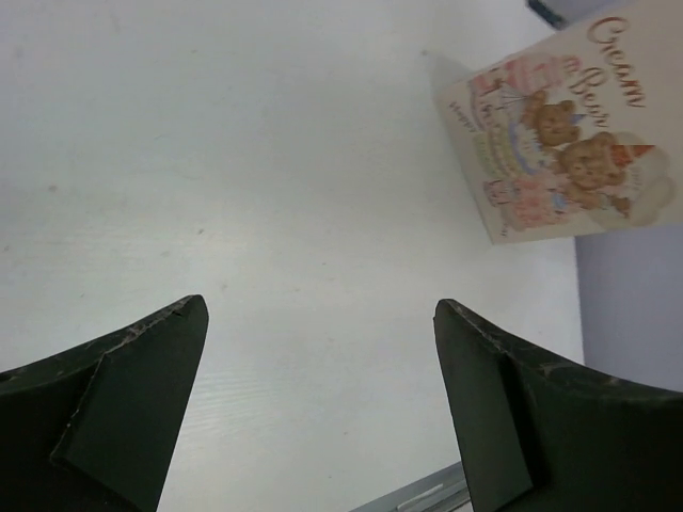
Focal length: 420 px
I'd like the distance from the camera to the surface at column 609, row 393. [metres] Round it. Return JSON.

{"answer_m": 0.06}

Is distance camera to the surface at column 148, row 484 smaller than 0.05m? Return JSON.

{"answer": false}

